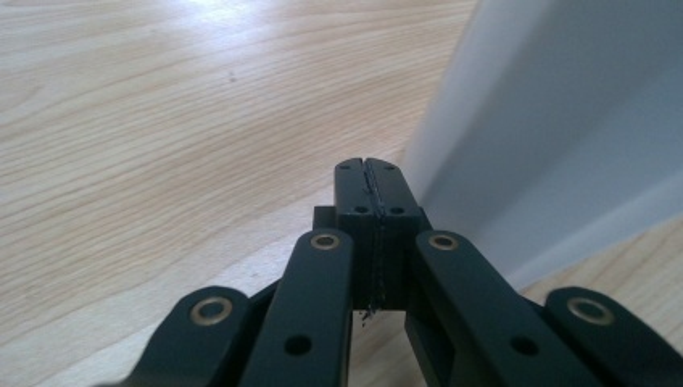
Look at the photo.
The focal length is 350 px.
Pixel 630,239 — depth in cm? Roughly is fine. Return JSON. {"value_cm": 14}
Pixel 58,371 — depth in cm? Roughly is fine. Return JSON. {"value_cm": 10}
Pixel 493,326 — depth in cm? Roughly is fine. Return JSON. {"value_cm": 5}
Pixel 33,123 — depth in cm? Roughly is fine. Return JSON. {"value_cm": 13}
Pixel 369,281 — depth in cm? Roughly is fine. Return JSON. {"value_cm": 9}
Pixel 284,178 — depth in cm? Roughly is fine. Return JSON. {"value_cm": 13}
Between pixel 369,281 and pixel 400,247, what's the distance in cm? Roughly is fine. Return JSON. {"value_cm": 1}
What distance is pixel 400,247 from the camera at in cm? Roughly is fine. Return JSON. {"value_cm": 8}
